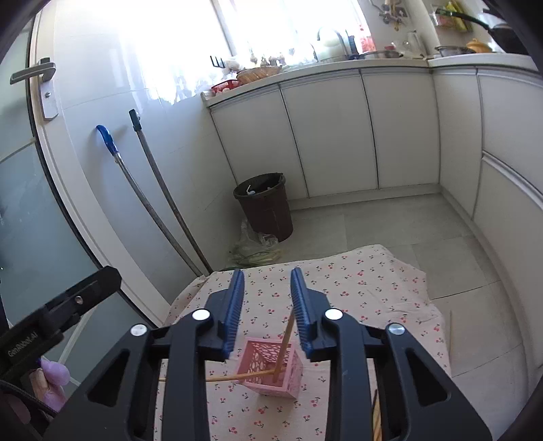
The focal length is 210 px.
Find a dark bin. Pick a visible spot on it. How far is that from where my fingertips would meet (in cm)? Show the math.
Where the fingertips would meet: pixel (269, 282), depth ~ 12.9 cm
Dark bin: pixel (266, 210), depth ~ 94.8 cm
Forward = object depth - fingertip depth = 94.8 - 12.9 = 81.9 cm
Right of the fingertips ~ -0.5 cm
Down from the fingertips ~ -10.0 cm
Straight-line distance = sqrt(forward**2 + right**2 + down**2) = sqrt(81.9**2 + (-0.5)**2 + (-10.0)**2) = 82.5 cm
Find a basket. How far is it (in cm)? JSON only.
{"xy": [230, 83], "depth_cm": 96.6}
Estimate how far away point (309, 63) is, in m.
1.170
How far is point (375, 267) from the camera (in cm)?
42.2
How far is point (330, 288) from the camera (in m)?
0.421
